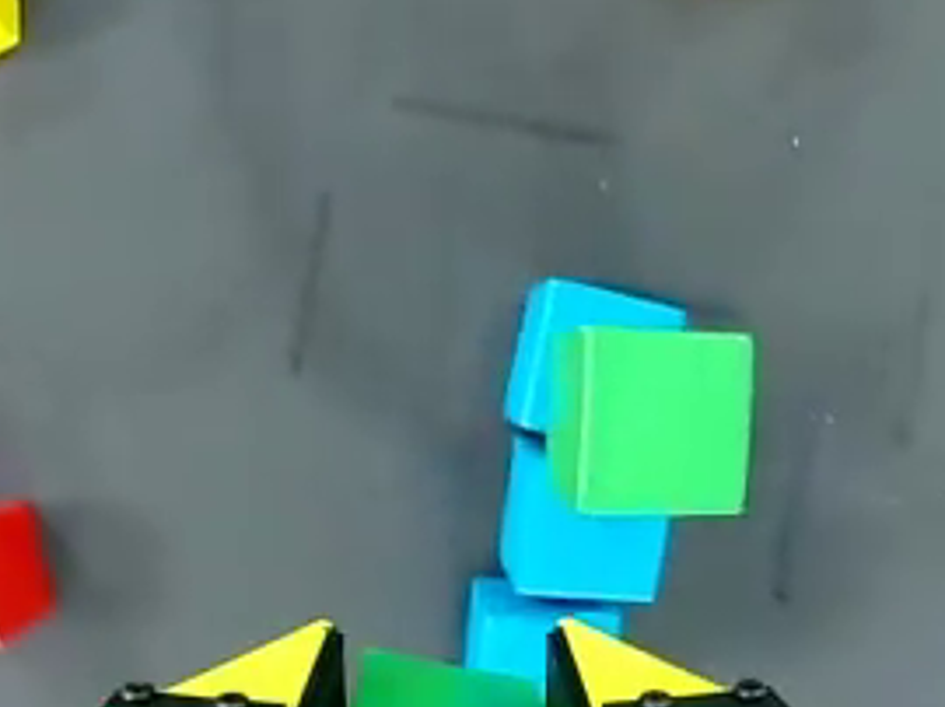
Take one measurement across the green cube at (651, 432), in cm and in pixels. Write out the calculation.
Physical span ~ 2.8 cm
Endpoints: (648, 511), (655, 333)
Span in pixels = sqrt((655 - 648)**2 + (511 - 333)**2) = 178 px
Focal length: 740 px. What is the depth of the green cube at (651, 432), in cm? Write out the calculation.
Depth = focal length * physical span / span in pixels = 740 * 2.8 / 178 = 11.6 cm
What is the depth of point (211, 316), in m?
0.17
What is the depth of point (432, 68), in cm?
16.8
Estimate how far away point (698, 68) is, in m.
0.17
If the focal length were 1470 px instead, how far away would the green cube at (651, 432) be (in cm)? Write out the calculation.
Depth = focal length * physical span / span in pixels = 1470 * 2.8 / 178 = 23.1 cm
